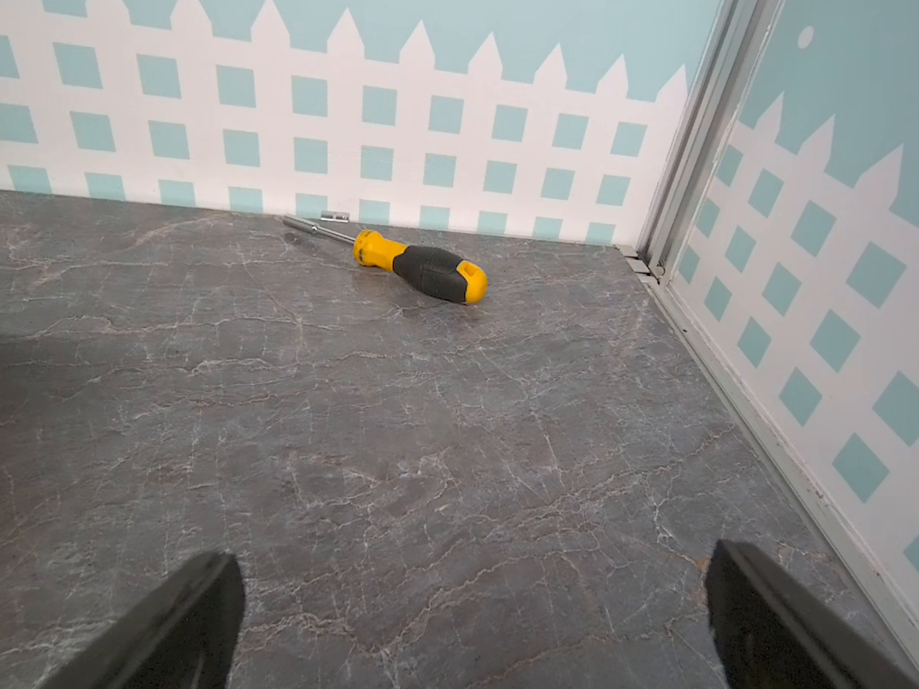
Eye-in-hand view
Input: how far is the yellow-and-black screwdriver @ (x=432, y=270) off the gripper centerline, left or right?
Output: 3 centimeters left
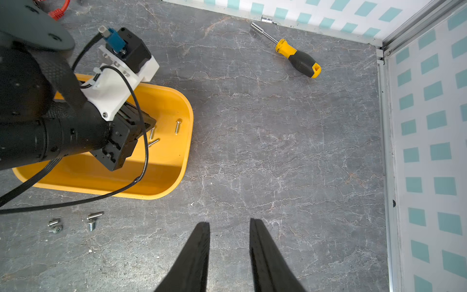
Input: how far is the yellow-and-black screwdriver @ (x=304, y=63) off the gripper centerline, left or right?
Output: 16 centimeters right
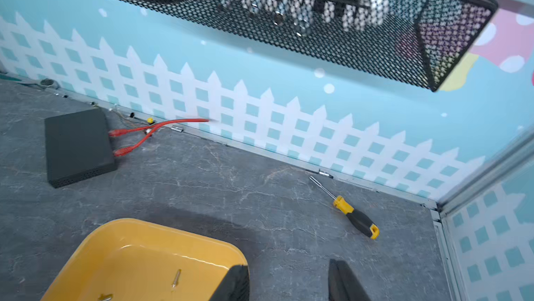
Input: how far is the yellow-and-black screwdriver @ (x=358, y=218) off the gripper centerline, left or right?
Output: 15 centimeters right
